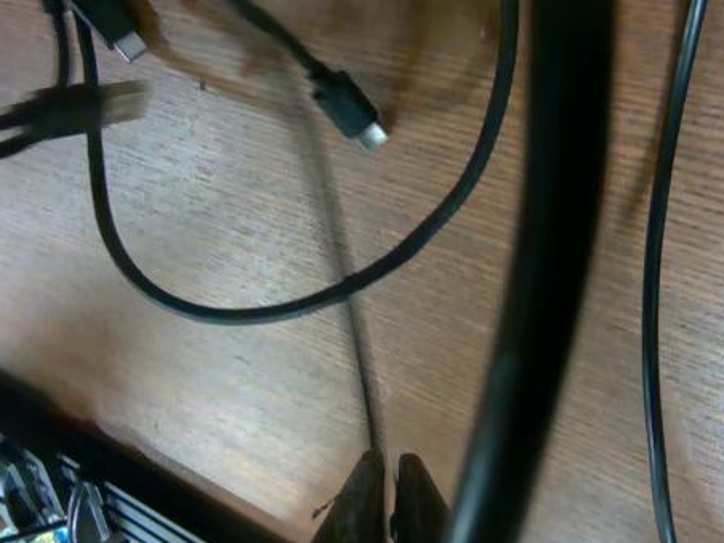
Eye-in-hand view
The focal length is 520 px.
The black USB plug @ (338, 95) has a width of 1.1 cm.
